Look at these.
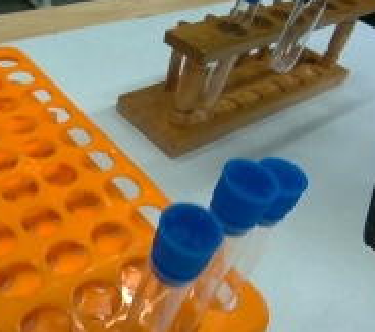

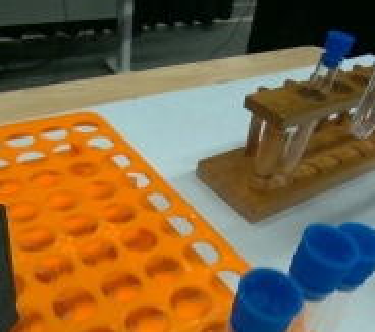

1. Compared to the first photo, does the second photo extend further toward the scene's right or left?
left
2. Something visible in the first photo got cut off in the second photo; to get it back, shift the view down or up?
down
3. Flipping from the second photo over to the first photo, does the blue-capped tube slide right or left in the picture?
left
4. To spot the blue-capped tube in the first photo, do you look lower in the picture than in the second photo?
no
